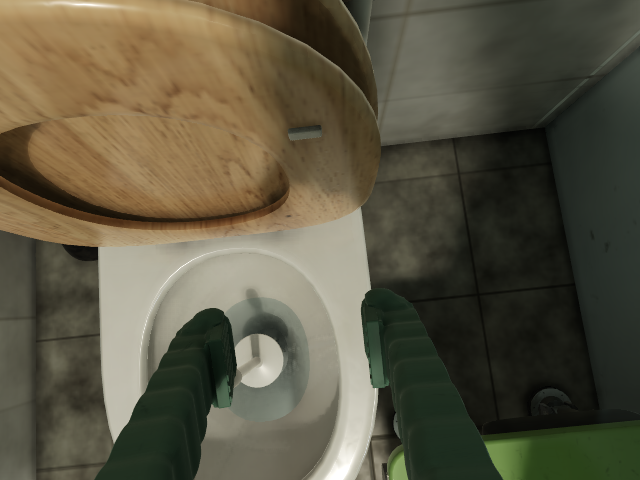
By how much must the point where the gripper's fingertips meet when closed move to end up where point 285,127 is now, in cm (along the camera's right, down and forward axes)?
(-1.2, -13.0, 6.7)

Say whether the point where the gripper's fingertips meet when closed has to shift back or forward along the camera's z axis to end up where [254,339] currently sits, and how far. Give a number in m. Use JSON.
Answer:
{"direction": "forward", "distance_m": 0.530}

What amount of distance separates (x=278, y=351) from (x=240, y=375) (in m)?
0.182

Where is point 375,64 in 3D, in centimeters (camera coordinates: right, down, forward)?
(9.2, -29.1, 70.3)

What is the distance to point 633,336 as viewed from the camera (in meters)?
0.830

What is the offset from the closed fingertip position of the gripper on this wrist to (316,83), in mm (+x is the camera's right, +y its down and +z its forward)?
(9, -143, 18)

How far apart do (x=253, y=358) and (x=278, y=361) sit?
5.0 cm

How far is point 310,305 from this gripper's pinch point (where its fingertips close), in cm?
51.1

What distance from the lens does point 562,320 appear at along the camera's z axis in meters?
1.001

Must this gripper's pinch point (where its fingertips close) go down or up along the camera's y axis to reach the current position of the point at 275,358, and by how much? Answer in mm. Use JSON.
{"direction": "down", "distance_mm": 157}

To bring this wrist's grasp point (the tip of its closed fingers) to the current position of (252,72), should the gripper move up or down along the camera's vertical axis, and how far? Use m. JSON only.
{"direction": "up", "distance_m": 0.143}

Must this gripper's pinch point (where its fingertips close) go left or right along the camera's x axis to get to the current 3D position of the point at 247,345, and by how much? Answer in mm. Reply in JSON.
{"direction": "left", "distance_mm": 117}

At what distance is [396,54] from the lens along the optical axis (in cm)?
68.1

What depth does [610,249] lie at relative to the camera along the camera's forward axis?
34.25 inches

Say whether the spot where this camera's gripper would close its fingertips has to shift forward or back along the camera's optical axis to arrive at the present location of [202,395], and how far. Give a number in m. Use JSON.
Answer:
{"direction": "back", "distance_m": 0.061}

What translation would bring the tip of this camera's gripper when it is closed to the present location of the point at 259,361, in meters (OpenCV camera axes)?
(-0.093, 0.158, 0.508)

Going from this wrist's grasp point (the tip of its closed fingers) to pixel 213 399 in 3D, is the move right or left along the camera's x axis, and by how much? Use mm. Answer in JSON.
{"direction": "left", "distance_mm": 36}

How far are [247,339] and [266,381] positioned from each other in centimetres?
8.0

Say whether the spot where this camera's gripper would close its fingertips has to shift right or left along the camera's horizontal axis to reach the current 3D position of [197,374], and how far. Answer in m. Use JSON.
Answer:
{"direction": "left", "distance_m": 0.036}

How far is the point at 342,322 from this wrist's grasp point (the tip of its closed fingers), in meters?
0.400
